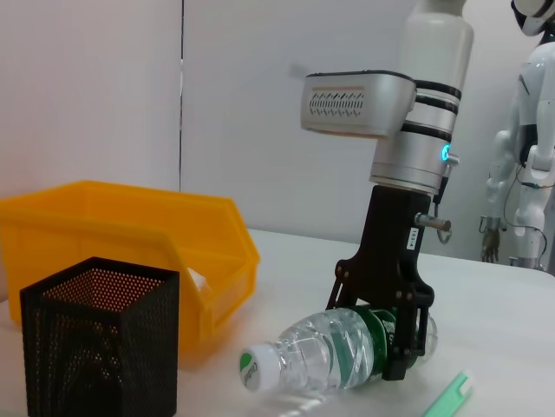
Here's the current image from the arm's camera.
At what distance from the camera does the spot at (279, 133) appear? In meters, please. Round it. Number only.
0.85
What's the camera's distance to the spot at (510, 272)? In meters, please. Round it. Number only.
0.75
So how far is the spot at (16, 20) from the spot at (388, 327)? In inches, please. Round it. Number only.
18
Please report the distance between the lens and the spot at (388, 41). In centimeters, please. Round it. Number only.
78
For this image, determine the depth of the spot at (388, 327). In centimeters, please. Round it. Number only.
43
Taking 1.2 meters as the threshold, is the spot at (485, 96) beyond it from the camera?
yes
